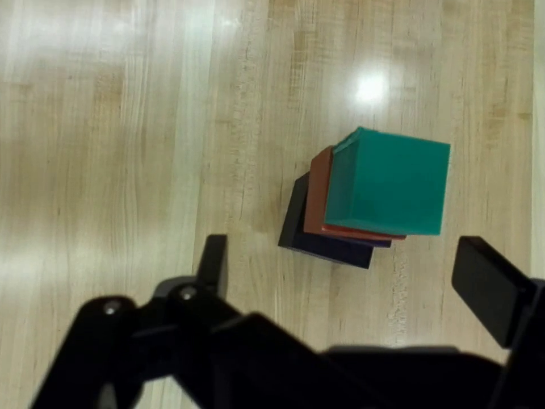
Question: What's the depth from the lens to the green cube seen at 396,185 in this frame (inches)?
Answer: The green cube seen at 396,185 sits about 7.7 in away.

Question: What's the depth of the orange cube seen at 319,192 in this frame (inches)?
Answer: The orange cube seen at 319,192 sits about 9.9 in away.

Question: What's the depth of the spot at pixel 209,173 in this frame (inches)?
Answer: The spot at pixel 209,173 sits about 15.6 in away.

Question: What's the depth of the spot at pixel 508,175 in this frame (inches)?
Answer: The spot at pixel 508,175 sits about 17.2 in away.

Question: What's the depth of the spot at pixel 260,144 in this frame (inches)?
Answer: The spot at pixel 260,144 sits about 16.0 in away.

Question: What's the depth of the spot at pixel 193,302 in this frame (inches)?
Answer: The spot at pixel 193,302 sits about 4.3 in away.

